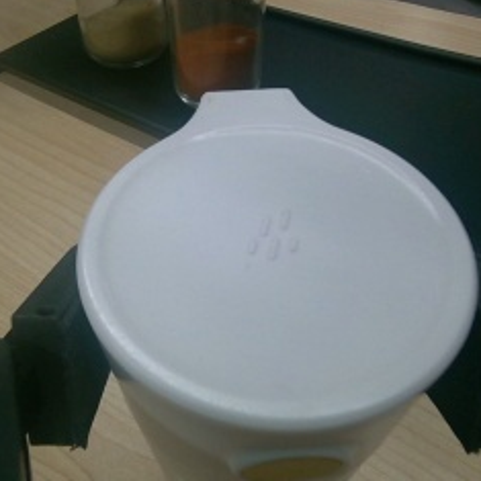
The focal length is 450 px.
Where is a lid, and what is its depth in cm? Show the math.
Location: (279, 267)
Edges: (115, 178), (440, 372)
Size in pixels = sqrt((440 - 115)^2 + (372 - 178)^2) = 378 px
Real size: about 6.4 cm
Distance = focal length * real size / size in pixels = 450 * 6.4 / 378 = 7.6 cm
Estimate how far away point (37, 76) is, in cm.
39.3
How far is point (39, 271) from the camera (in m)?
0.278
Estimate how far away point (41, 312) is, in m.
0.072
